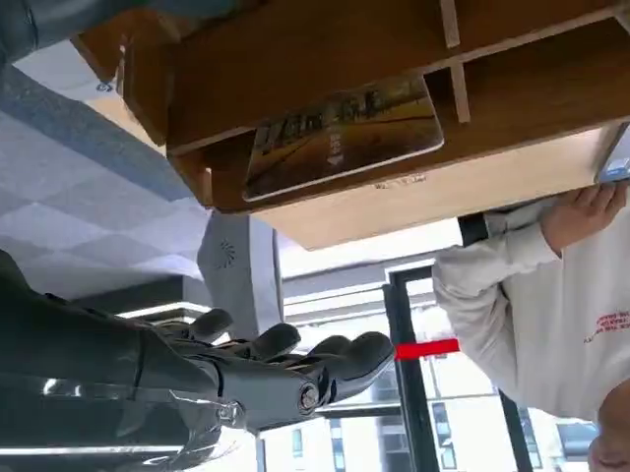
Distance, point <571, 241> to point <350, 43>?
A) 45.7 cm
B) 84.8 cm

B)

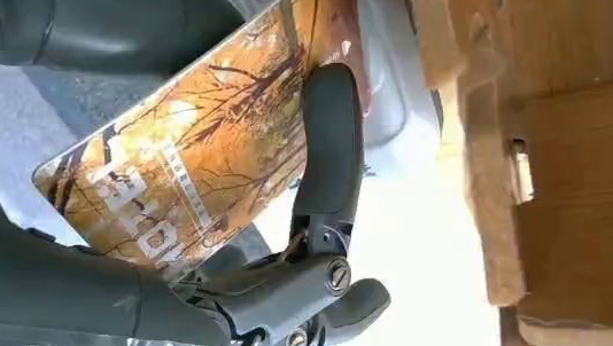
Distance, point <393, 322> to point <403, 291>?
A) 4.3 cm
B) 6.6 cm
C) 2.8 cm
D) 10.3 cm

C)

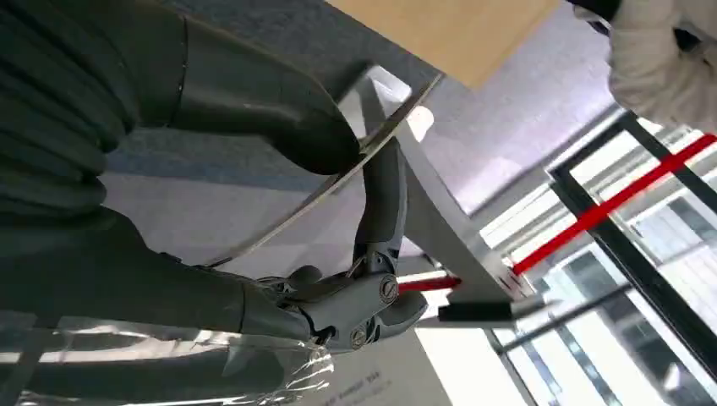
Distance, point <668, 26> to point <522, 298>?
A) 71.2 cm
B) 41.6 cm

A)

